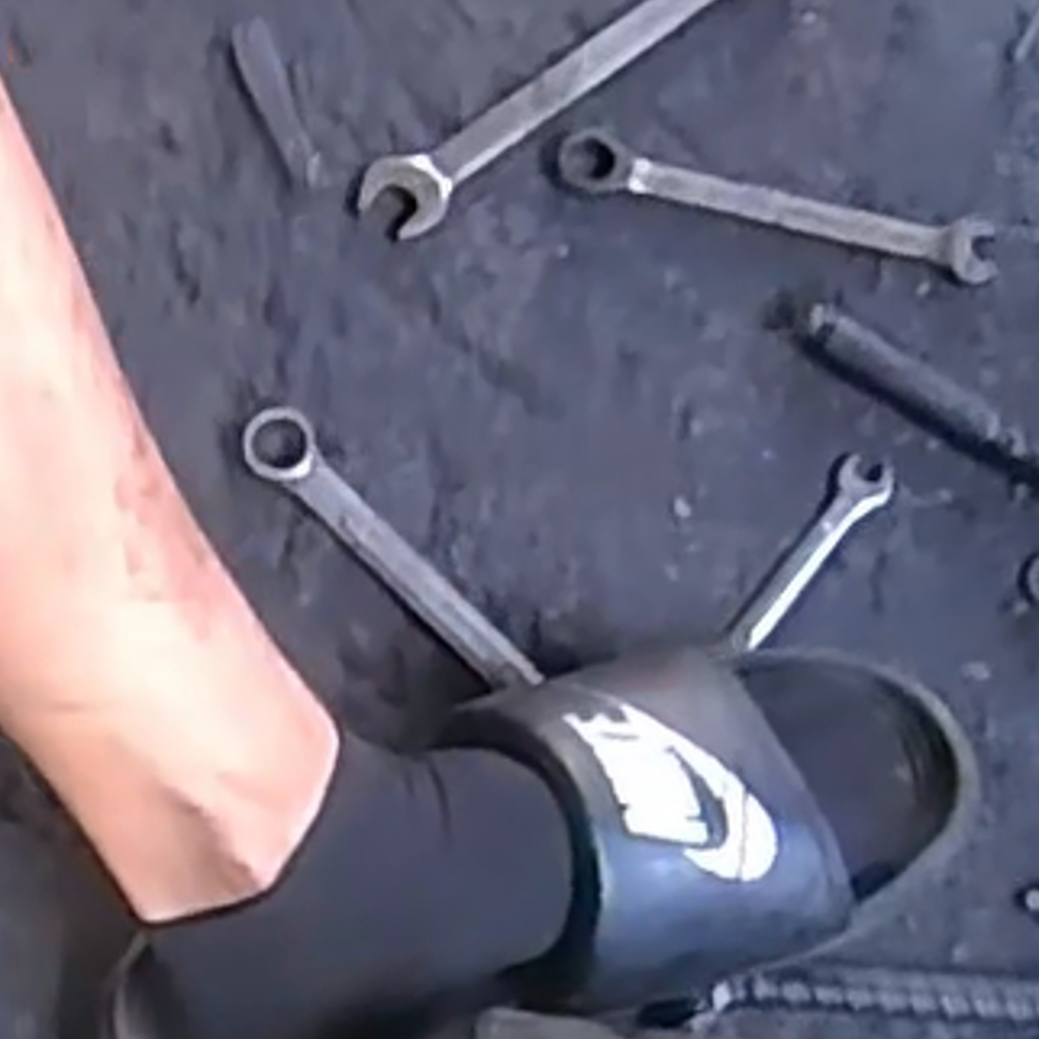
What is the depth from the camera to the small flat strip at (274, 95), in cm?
75.1
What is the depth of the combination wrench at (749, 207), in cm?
75.1
